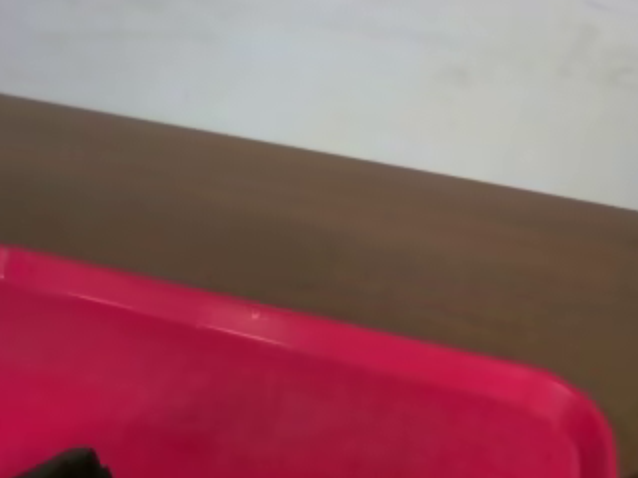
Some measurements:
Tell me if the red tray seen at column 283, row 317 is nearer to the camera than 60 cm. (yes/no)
Yes
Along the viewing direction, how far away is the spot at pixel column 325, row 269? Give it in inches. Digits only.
18
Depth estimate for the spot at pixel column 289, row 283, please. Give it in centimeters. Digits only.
44
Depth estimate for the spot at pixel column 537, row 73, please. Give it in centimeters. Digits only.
55
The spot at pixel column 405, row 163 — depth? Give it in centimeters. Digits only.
62
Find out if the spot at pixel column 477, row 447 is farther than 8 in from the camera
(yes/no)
Yes
